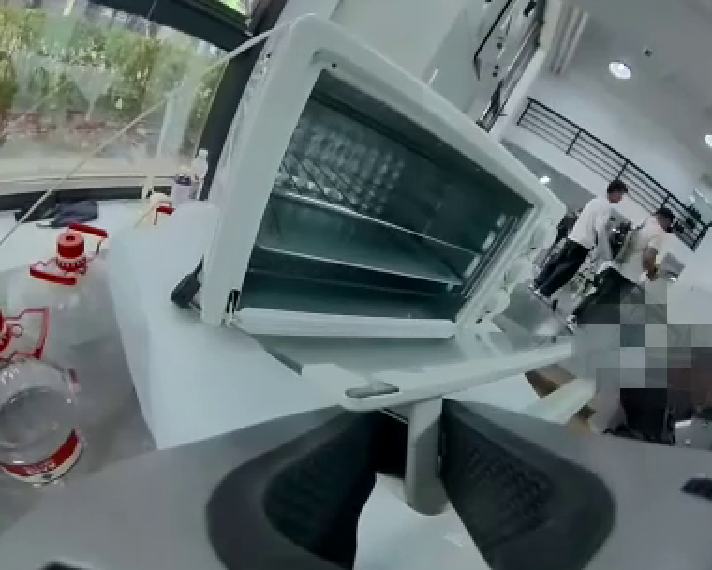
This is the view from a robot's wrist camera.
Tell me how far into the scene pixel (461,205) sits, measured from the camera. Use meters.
About 0.345 m.
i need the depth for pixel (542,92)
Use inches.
About 181.1 in.
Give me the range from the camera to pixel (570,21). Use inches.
About 120.1 in.
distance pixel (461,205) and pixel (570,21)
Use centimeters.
About 667.7 cm.
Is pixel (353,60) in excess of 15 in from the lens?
Nope.
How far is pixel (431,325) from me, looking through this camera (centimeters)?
About 39.6 cm.
